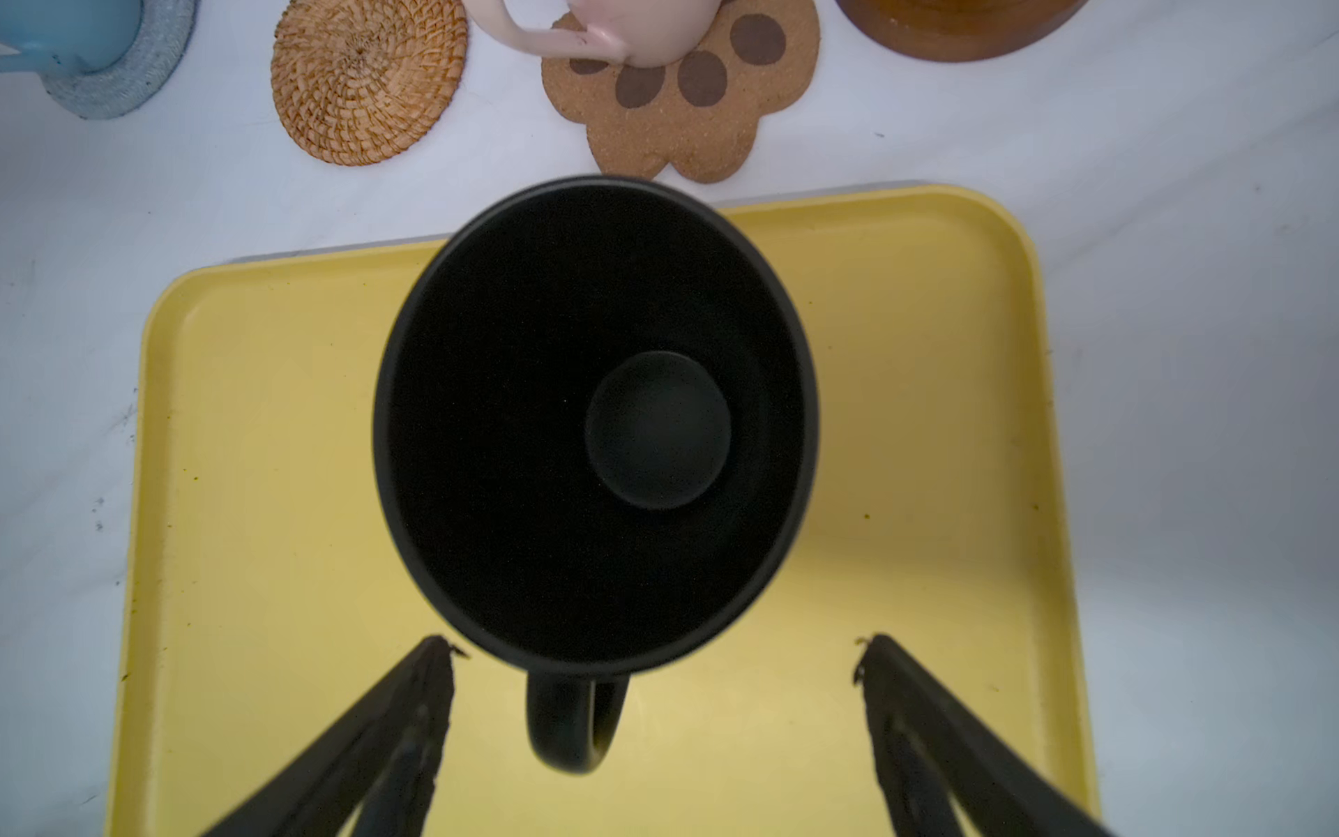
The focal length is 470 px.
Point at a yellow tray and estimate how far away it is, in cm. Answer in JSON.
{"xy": [276, 608], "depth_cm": 21.2}
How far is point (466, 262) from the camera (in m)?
0.100
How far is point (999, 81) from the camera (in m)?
0.180
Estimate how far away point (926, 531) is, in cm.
16.8
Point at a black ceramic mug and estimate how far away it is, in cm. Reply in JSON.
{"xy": [597, 413], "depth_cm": 18.4}
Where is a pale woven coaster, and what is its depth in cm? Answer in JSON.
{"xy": [369, 59], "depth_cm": 22.8}
